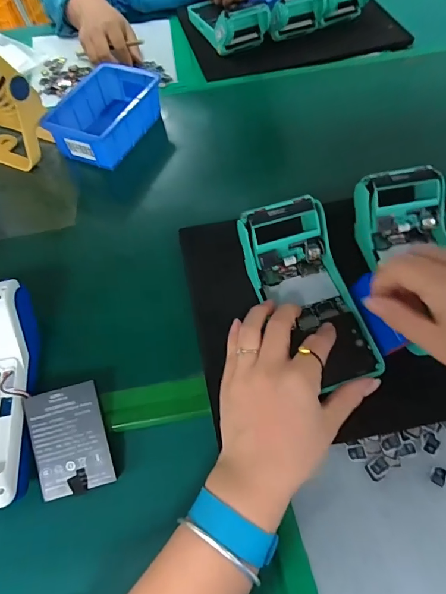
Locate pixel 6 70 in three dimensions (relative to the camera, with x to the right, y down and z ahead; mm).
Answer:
(-241, -253, 438)

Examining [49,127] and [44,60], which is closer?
[49,127]

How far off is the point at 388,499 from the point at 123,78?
58.3 cm

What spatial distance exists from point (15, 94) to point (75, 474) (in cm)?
41.0

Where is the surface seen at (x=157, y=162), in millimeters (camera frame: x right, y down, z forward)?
(-94, -193, 563)

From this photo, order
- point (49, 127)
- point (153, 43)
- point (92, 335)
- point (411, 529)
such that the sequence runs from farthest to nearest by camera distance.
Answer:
point (153, 43)
point (49, 127)
point (92, 335)
point (411, 529)

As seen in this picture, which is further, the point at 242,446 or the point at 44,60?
the point at 44,60

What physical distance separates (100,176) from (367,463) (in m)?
0.470

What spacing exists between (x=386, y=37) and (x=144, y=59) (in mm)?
400

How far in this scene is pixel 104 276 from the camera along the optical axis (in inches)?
16.98

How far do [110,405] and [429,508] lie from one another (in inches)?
10.59

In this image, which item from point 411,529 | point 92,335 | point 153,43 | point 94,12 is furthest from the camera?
point 153,43

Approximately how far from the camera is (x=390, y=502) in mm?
304

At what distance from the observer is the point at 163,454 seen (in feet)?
1.098

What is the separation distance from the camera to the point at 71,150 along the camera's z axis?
1.663ft

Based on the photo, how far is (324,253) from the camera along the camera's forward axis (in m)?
0.369

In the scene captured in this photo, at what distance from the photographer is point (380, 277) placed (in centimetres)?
27.8

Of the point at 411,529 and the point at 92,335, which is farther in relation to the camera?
the point at 92,335

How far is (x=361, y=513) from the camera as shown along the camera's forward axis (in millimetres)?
302

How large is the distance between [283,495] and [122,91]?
1.803 feet

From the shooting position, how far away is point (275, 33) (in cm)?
64.6

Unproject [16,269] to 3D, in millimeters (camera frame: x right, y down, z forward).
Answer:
(-226, -30, 431)

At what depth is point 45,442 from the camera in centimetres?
32.3
